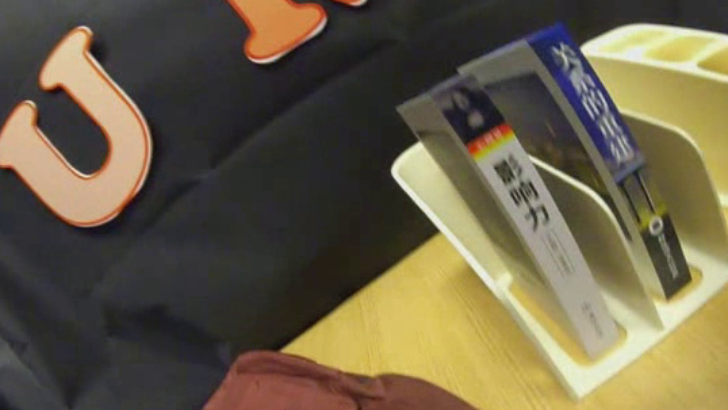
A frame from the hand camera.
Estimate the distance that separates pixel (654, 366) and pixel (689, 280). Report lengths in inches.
4
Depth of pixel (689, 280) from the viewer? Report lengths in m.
0.27
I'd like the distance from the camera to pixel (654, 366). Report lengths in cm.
24
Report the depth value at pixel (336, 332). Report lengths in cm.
65
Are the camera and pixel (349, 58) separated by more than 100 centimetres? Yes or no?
No.
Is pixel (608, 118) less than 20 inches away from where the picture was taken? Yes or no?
Yes.
